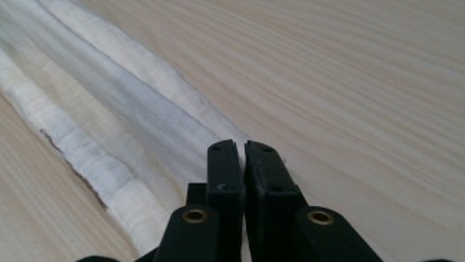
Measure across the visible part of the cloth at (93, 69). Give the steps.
Physical size ≈ 8.3 cm
Edge pixels: (30, 127), (128, 37)
Size in the image = √((128 - 30)² + (127 - 37)²) = 133 px
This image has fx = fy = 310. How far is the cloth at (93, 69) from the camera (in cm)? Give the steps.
Distance from the camera = focal length · physical size / size in the image = 310 · 8.3 / 133 = 19.3 cm
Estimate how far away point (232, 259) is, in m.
0.075
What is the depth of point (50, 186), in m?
0.153
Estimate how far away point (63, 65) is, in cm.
19.2
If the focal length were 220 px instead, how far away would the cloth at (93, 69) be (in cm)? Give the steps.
Distance from the camera = focal length · physical size / size in the image = 220 · 8.3 / 133 = 13.7 cm
